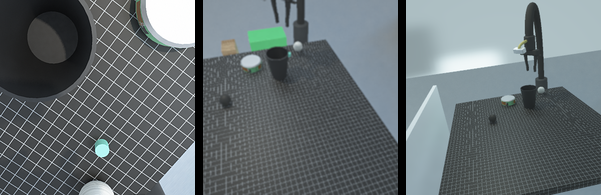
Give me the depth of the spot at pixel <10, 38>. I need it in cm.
23.4 cm
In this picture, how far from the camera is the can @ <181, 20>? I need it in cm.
25.1 cm
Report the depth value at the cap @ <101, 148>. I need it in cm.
30.0 cm
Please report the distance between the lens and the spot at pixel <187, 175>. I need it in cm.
127.6 cm
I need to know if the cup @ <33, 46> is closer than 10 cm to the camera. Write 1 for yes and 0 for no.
0
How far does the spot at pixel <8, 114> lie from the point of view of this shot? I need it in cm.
30.1 cm
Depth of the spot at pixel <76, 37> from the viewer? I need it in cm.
28.0 cm
